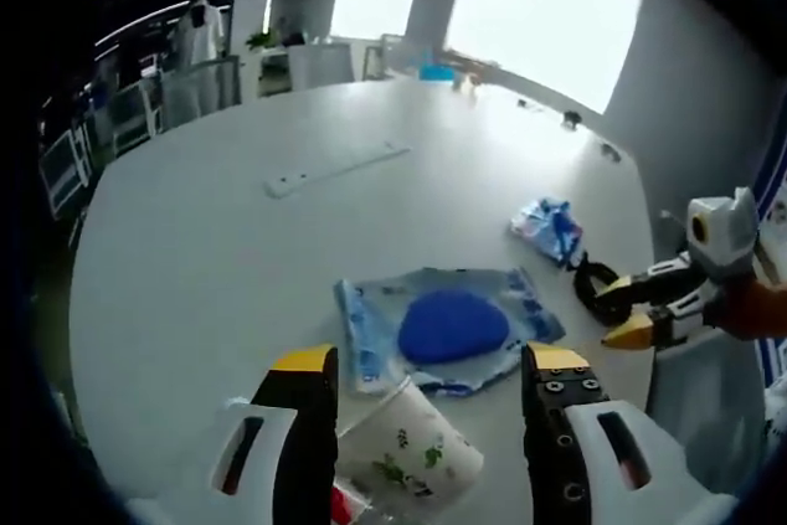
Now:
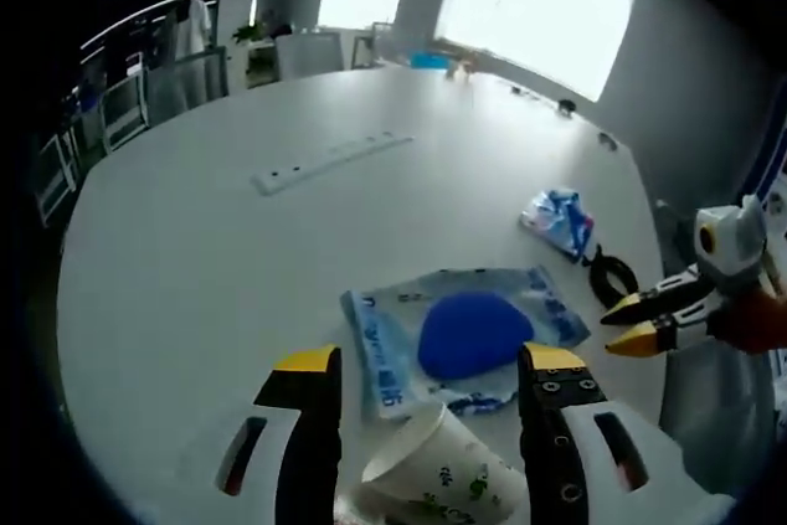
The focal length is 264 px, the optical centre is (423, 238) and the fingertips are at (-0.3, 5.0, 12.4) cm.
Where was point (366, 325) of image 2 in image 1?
[353, 311]
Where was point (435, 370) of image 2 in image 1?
[412, 355]
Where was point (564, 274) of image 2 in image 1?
[545, 277]
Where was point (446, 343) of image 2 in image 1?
[424, 333]
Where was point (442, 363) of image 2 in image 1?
[420, 350]
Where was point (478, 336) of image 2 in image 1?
[454, 328]
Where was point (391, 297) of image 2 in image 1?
[377, 289]
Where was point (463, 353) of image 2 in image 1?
[439, 341]
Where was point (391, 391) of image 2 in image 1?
[370, 369]
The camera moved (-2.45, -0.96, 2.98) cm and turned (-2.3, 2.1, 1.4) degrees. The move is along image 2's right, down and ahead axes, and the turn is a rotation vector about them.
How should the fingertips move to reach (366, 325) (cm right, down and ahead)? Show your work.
Match in image 1: (353, 311)
Lens distortion: small
Corrected for the turn = (353, 311) rotated by (2.3, -2.1, -1.4) degrees = (345, 302)
Shift in y = 302 - 325 = -23 px
Pixels from centre = 302 - 238 = 64 px
Depth = (focal length × move down - pixels from centre × move ahead) / shift = (264 × (-0.96) - 64 × 2.98) / (-23) = (-253.44 - 190.72) / (-23) = -444.16 / (-23) = 19.3 cm
Right of the camera ≈ -4.4 cm
Down from the camera ≈ 6.7 cm
Offset = (right, down, depth) - fingertips = (-4.4, 6.7, 19.3) - (-0.3, 5.0, 12.4) = (-4.1, 1.7, 6.9) cm
Between the fingers? no
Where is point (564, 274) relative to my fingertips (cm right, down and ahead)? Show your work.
Match in image 1: (545, 277)
Lens distortion: too large to triangulate
Depth ≈ 30.3 cm
Right of the camera ≈ 18.1 cm
Down from the camera ≈ 4.6 cm
Offset = (right, down, depth) - fingertips = (18.1, 4.6, 30.3) - (-0.3, 5.0, 12.4) = (18.4, -0.4, 17.9) cm
Between the fingers? no
